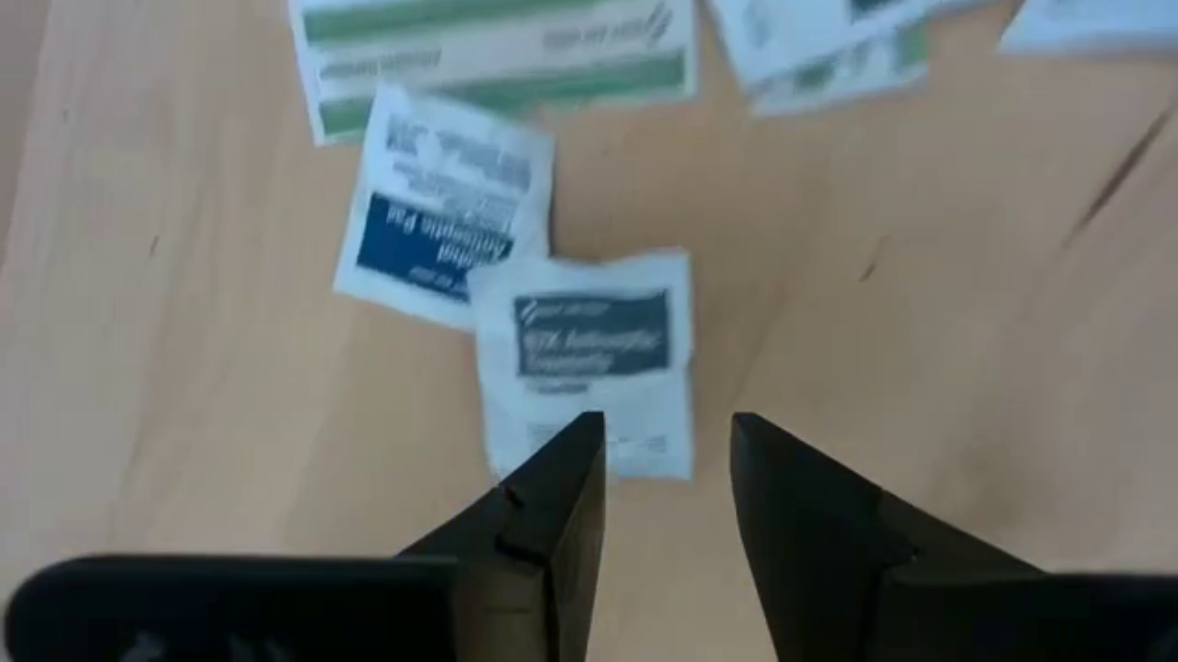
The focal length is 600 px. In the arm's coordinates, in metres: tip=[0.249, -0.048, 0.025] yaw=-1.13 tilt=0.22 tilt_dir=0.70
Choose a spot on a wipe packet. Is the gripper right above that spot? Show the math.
Wipe packet: pixel (582, 324)
Going straight down, the gripper lands at: (645, 401)
Gap right in the picture ≈ -0.015 m
Gap up in the picture ≈ 0.018 m
Picture right, in the arm's axes = (cos(yaw), sin(yaw)) = (cos(-1.13), sin(-1.13)) = (0.427, -0.904)
Picture up, in the arm's axes = (-sin(yaw), cos(yaw)) = (0.904, 0.427)
Move = gap right × picture right + gap up × picture up = -0.015 × (0.427, -0.904) + 0.018 × (0.904, 0.427) = (0.010, 0.021) m
Goal = tip + move = (0.249, -0.048) + (0.010, 0.021) = (0.259, -0.027) m
Distance to move = √(0.010² + 0.021²) = 0.023 m
Lined up (within 0.02 m)? 0.023 ≥ 0.02, so no
